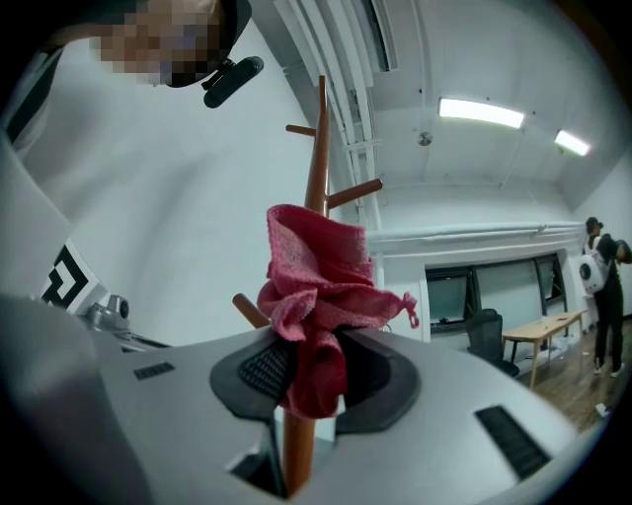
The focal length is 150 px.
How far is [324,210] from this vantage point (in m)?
0.162

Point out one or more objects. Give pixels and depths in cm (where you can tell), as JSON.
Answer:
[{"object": "cloth", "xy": [314, 295]}, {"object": "pole", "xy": [317, 159], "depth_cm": 19.4}]

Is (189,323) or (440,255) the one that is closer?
(189,323)

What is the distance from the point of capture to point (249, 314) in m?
0.150

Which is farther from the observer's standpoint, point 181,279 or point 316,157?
point 181,279

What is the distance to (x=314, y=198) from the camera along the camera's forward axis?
165 millimetres

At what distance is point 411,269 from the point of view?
5.656 feet

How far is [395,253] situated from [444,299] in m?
1.063

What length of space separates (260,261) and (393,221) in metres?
1.953

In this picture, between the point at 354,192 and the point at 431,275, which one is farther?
the point at 431,275

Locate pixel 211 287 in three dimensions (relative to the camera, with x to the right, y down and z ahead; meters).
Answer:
(-0.270, 0.091, 0.335)

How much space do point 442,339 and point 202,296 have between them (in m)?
2.520

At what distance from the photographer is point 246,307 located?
0.151m

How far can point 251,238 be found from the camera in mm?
488

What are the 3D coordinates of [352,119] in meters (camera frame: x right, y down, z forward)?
(0.337, -1.242, 1.098)

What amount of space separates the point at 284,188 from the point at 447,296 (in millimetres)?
2519

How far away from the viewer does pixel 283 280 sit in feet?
0.275

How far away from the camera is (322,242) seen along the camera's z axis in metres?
0.100
